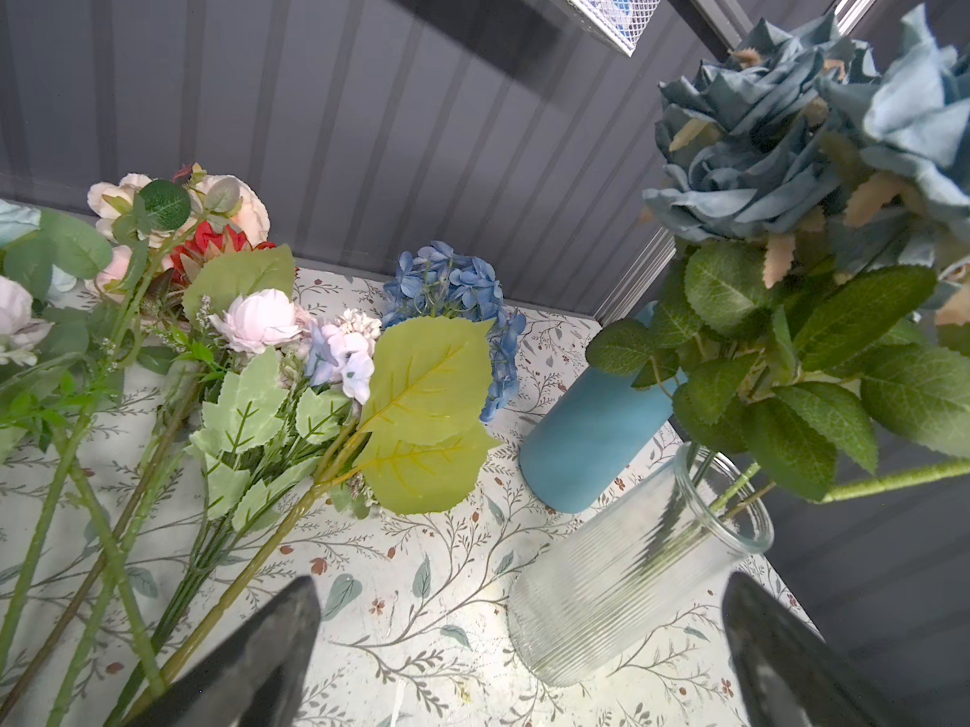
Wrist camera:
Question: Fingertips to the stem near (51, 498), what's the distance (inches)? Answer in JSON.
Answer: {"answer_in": 10.8}

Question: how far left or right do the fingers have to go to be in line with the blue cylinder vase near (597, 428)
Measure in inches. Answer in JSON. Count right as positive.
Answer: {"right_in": 3.0}

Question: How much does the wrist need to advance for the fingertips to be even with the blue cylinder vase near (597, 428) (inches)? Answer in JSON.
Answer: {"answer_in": 9.7}

